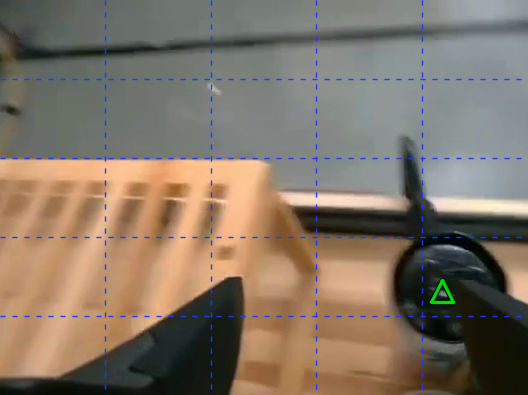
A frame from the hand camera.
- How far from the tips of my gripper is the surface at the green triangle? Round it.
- 4 inches
